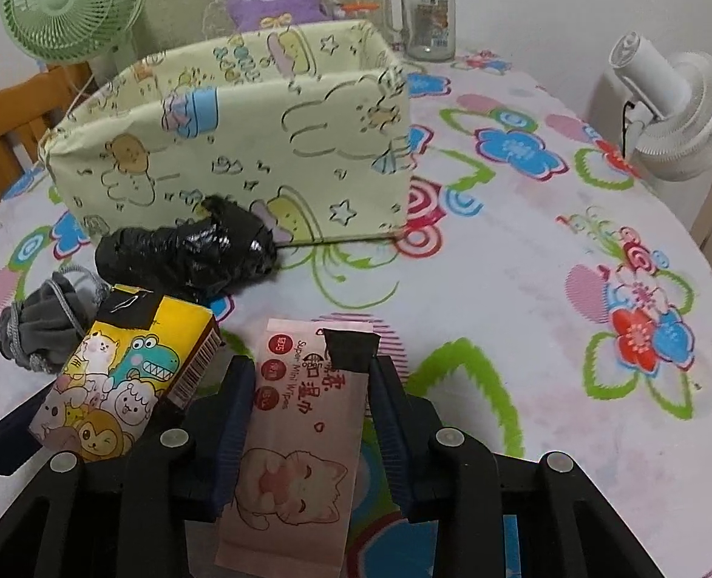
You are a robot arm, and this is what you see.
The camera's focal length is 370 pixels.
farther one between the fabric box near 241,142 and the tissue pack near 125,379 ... the fabric box
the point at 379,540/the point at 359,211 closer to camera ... the point at 379,540
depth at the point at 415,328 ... 17.5 cm
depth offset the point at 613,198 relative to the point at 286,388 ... 11.8 cm
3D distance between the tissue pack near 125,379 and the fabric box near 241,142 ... 11.3 cm
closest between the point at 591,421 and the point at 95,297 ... the point at 591,421
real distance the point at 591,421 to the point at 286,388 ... 13.4 cm
